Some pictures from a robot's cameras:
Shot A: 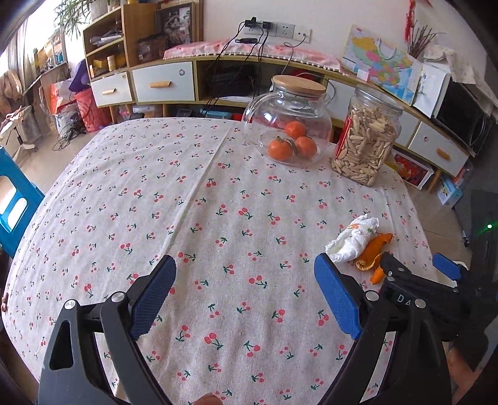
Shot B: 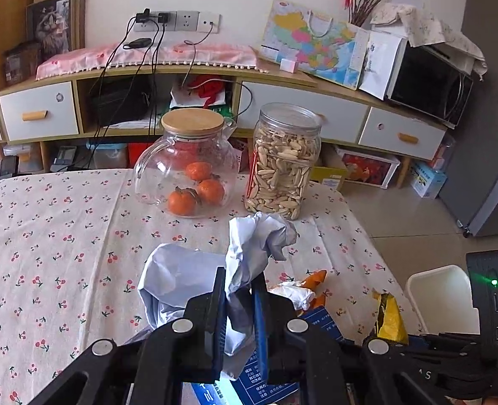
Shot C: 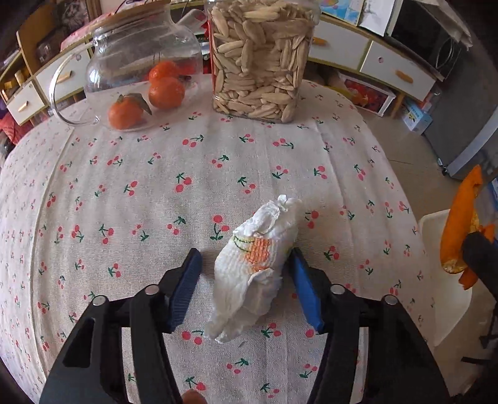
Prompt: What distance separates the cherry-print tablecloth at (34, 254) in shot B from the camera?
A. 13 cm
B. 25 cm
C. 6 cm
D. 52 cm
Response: B

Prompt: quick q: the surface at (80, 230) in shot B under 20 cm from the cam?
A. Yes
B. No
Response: B

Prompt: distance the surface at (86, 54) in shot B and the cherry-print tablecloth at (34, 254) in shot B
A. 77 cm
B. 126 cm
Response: A

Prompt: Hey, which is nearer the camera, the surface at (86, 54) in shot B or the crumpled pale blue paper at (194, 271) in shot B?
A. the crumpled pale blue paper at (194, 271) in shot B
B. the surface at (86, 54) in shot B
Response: A

